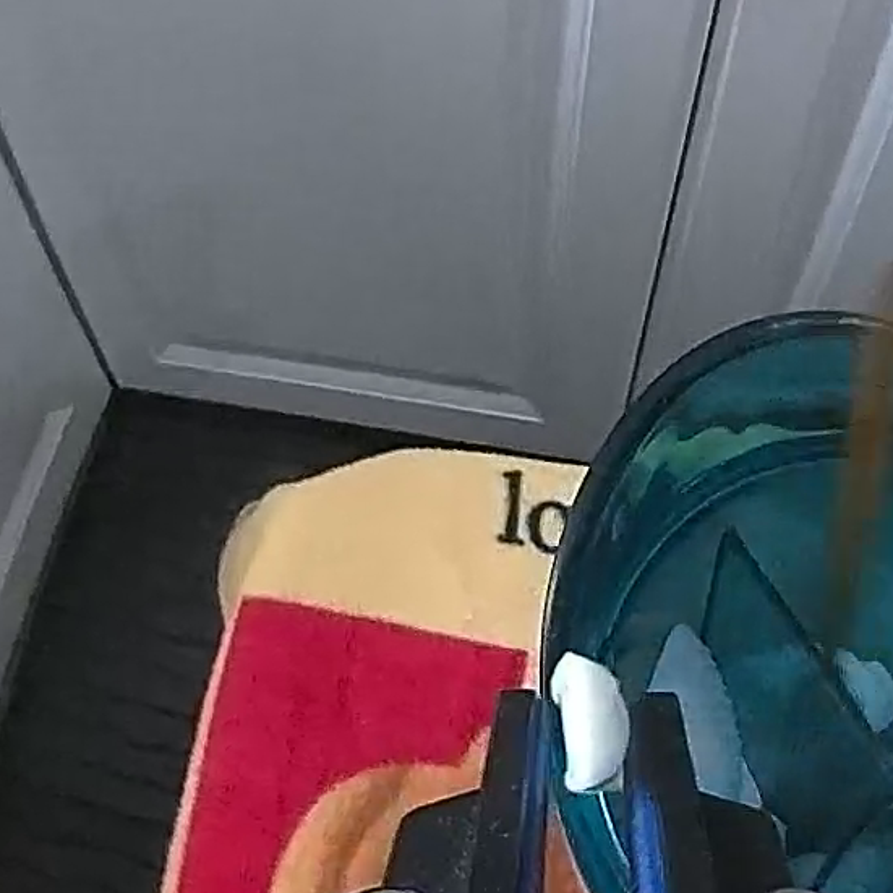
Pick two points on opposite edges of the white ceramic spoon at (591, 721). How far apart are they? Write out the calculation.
Physical size ≈ 1.6 cm
Edge pixels: (580, 656), (603, 788)
Size in pixels = √((603 − 580)² + (788 − 656)²) = 134 px
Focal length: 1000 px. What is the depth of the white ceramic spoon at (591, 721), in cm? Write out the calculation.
Depth = focal length × physical size ÷ size in pixels = 1000 × 1.6 ÷ 134 = 11.9 cm
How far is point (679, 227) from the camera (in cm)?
58.4
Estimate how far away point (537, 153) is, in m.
0.545
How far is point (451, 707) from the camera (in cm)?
27.3
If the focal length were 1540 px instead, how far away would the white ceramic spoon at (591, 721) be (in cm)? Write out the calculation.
Depth = focal length × physical size ÷ size in pixels = 1540 × 1.6 ÷ 134 = 18.4 cm
